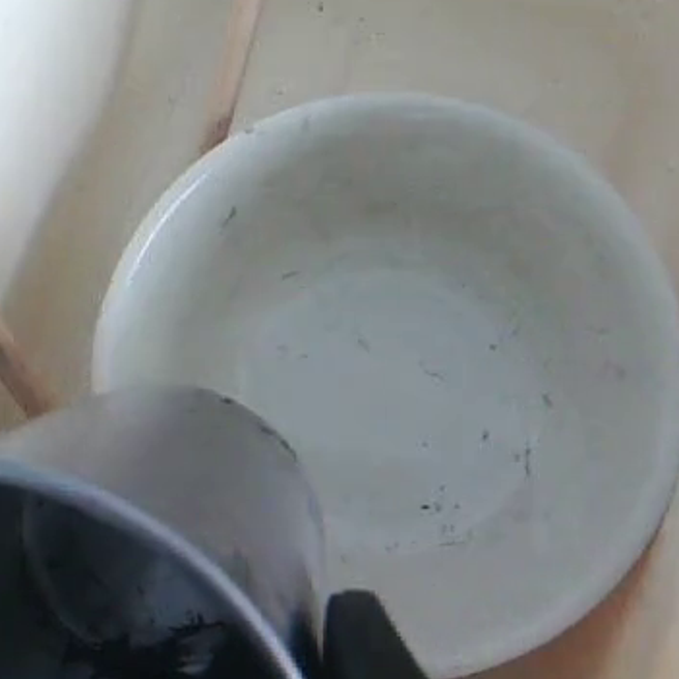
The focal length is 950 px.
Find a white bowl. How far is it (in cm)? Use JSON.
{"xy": [395, 271], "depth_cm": 26.5}
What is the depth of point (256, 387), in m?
0.265
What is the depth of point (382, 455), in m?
0.260
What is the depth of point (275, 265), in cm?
26.0
